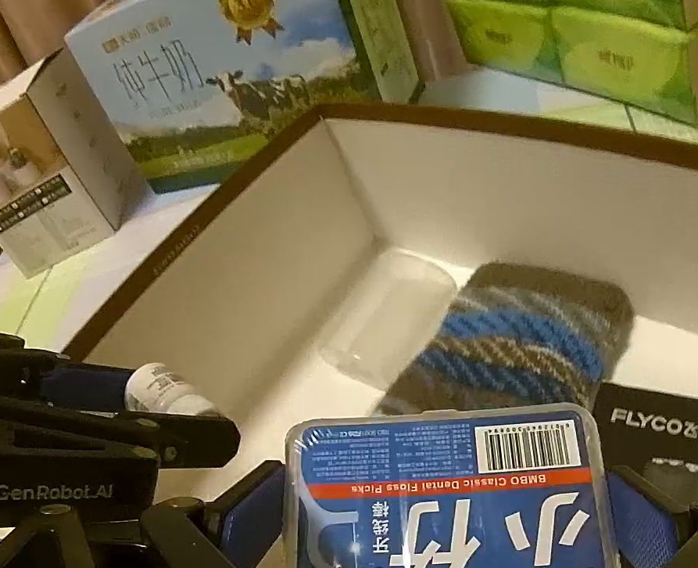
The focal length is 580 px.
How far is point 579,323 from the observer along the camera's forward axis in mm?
267

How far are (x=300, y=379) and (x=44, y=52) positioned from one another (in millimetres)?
1424

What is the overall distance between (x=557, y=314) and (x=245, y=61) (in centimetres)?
32.0

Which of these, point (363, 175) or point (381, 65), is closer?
point (363, 175)

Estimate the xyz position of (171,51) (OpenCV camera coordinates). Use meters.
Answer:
(-0.155, -0.196, 0.453)

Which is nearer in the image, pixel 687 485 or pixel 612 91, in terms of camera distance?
pixel 687 485

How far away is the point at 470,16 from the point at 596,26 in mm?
146

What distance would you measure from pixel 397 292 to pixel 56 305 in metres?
0.356

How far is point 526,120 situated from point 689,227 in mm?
88

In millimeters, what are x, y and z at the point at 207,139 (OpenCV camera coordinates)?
(-132, -132, 516)

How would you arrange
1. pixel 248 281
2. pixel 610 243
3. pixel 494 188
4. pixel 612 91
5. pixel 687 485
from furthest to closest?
pixel 612 91, pixel 248 281, pixel 494 188, pixel 610 243, pixel 687 485

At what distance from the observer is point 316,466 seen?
5.03 inches

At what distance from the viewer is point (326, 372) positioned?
13.47 inches

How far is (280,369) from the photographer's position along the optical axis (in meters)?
0.353

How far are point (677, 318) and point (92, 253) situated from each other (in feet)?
1.731

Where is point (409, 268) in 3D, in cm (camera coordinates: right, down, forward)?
(3.8, -1.0, 37.5)

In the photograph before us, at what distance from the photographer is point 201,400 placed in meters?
0.207

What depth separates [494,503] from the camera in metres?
0.115

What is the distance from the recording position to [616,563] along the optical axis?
102 mm

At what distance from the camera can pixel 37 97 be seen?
0.474m

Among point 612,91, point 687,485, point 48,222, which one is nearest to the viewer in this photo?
point 687,485

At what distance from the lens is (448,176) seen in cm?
30.7

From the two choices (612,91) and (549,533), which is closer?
(549,533)
